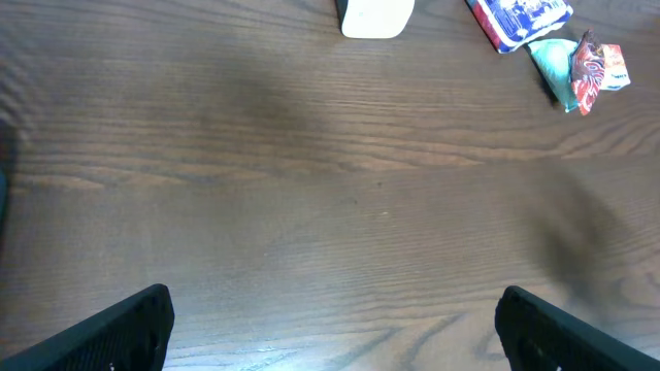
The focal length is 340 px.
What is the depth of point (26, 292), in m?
0.288
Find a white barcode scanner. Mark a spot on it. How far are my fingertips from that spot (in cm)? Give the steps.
Where the fingertips would meet: at (329, 304), depth ~ 9.5 cm
White barcode scanner: at (374, 19), depth ~ 42.2 cm
Forward = object depth - fingertip depth = 42.2 - 9.5 = 32.7 cm
Right of the fingertips ~ 5.4 cm
Down from the fingertips ~ -24.6 cm
Distance = sqrt(forward**2 + right**2 + down**2) = sqrt(32.7**2 + 5.4**2 + (-24.6)**2) = 41.3 cm
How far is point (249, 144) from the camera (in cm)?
37.3
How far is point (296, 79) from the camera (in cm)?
41.0
